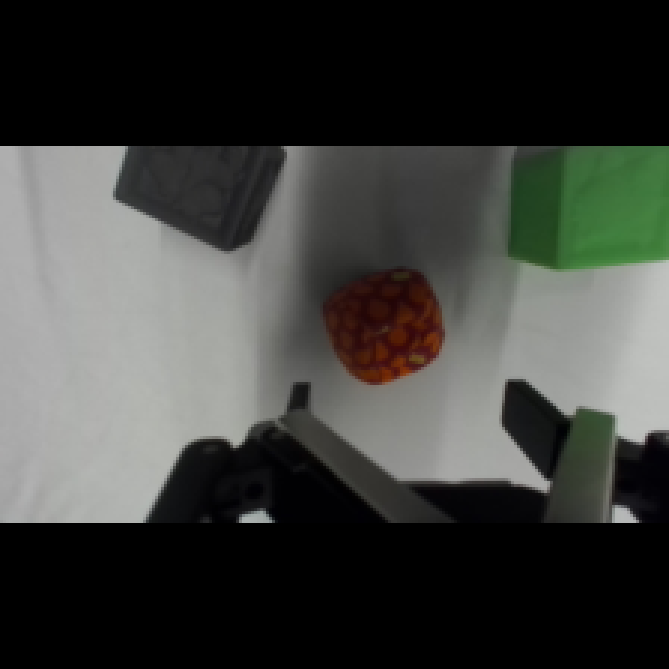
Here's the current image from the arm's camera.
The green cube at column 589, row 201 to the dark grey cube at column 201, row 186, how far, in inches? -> Around 7.1 in, point to point.
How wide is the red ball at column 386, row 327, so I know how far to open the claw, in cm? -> 6.3 cm, roughly.
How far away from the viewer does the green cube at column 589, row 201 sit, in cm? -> About 17.0 cm from the camera.
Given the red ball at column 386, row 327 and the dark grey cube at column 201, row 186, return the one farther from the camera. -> My answer is the red ball.
